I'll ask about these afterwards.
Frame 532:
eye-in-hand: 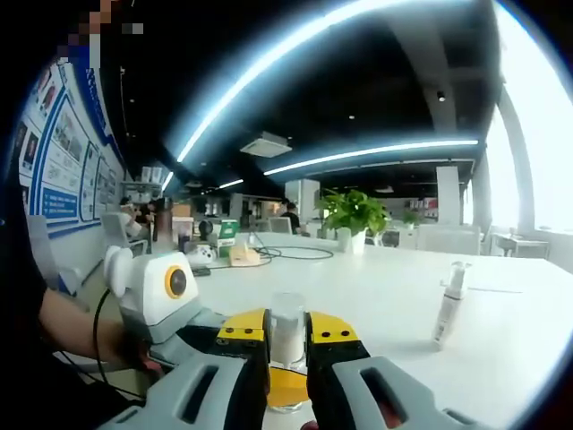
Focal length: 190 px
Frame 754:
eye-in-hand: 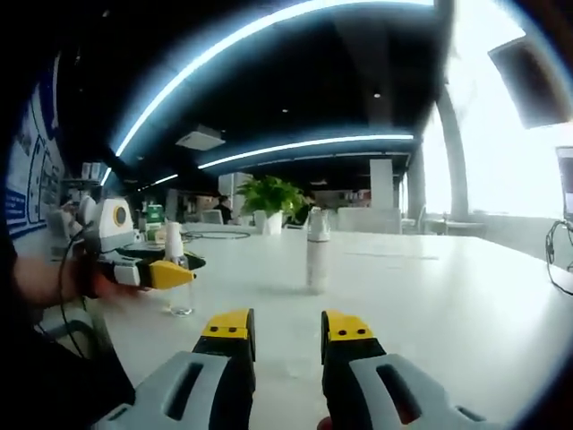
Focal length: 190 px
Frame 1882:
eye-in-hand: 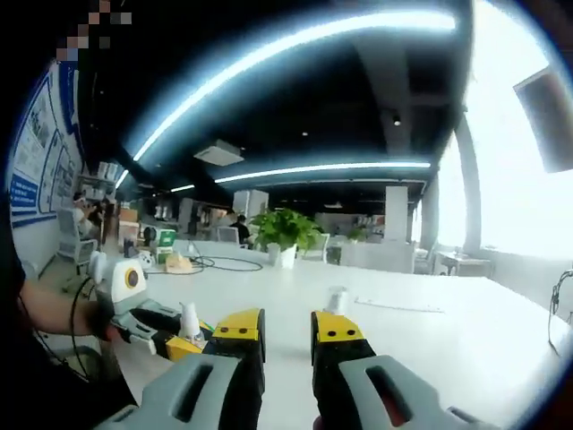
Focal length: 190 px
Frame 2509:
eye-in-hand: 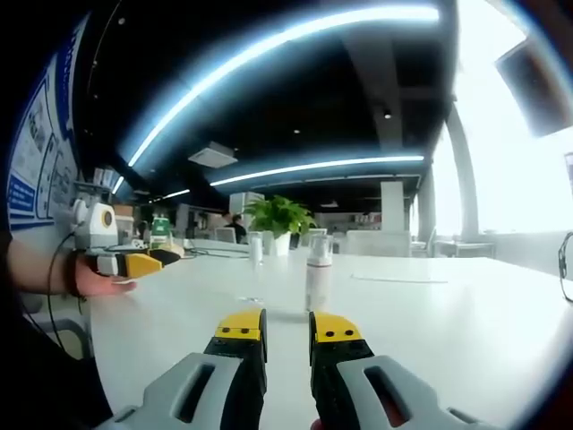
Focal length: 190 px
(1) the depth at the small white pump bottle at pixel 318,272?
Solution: 0.24 m
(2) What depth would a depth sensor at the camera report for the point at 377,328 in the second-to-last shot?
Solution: 0.35 m
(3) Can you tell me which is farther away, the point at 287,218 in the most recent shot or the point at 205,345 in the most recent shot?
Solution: the point at 287,218 in the most recent shot
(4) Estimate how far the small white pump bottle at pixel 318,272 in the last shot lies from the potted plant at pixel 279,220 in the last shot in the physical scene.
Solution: 0.70 m
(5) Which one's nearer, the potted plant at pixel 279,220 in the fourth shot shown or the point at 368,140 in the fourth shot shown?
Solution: the potted plant at pixel 279,220 in the fourth shot shown
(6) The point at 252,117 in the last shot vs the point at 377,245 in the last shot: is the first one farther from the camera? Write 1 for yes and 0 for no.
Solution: 1
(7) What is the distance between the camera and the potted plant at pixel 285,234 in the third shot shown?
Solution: 0.94 m
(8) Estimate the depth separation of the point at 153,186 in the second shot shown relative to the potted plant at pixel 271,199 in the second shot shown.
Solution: 3.71 m
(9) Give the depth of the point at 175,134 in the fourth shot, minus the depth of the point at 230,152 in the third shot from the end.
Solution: -1.61 m
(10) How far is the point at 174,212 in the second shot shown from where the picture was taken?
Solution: 4.84 m
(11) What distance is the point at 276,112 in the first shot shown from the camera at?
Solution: 2.81 m
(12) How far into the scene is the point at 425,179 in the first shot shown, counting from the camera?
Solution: 4.46 m
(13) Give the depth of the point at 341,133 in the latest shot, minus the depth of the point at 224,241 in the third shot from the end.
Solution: 2.19 m
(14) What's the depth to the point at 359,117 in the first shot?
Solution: 2.77 m
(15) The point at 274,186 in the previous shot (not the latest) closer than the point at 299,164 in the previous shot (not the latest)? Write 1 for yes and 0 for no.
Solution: 0
